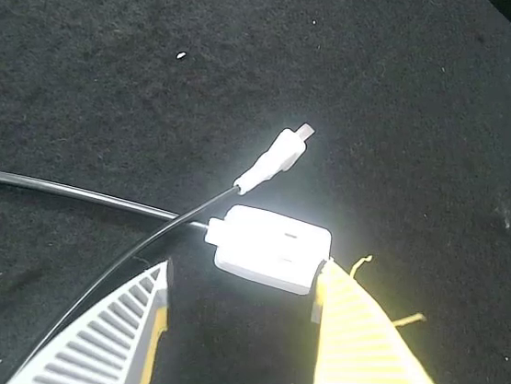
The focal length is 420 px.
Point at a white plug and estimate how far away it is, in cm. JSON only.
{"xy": [272, 249], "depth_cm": 18.4}
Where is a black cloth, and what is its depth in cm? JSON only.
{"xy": [75, 92], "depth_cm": 20.2}
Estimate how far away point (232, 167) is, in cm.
21.4
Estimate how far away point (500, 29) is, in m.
0.332
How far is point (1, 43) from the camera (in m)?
0.200
